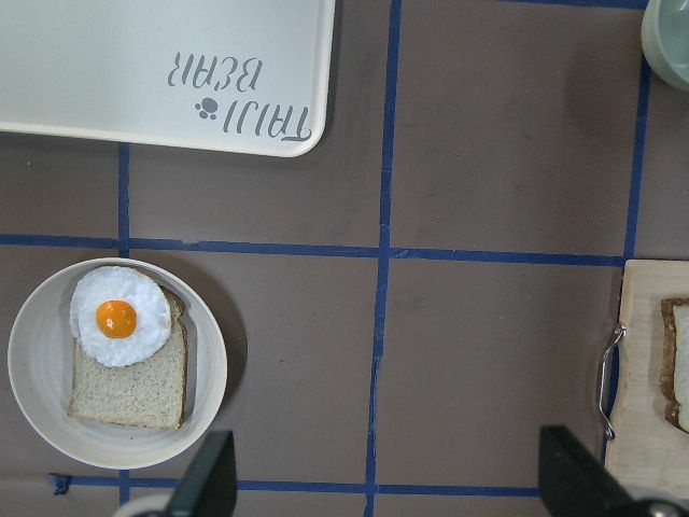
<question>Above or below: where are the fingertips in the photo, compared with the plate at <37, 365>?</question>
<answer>The fingertips appear below the plate at <37, 365> in the photo.</answer>
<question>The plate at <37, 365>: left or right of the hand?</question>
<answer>Left, no doubt.</answer>
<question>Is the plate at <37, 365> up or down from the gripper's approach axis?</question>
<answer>The gripper should go down.</answer>
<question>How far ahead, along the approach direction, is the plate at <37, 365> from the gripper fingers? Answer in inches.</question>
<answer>I'd say 11.7 inches.</answer>
